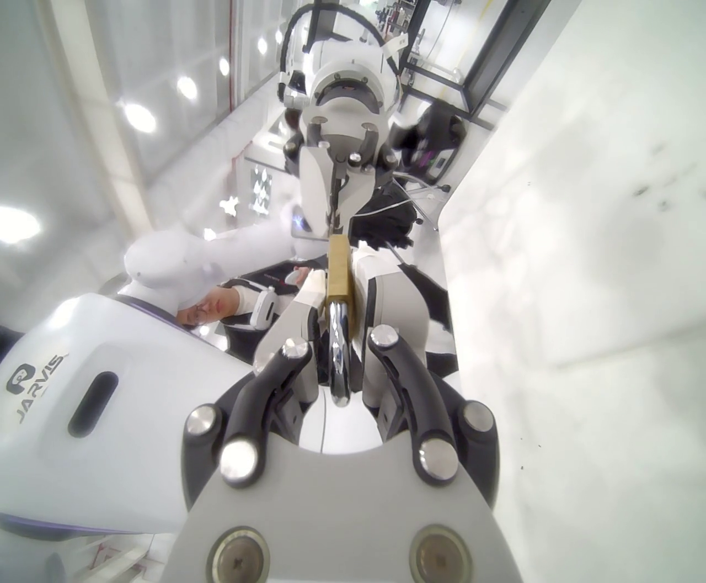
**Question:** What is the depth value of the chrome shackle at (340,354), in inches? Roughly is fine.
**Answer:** about 4 in

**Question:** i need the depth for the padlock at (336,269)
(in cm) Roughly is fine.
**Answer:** about 12 cm

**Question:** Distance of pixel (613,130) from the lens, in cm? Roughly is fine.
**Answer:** about 21 cm

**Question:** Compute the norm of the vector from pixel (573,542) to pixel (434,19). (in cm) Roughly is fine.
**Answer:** about 571 cm

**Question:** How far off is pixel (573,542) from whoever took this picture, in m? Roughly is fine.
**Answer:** about 0.16 m

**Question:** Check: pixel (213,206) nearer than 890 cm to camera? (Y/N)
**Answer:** Y

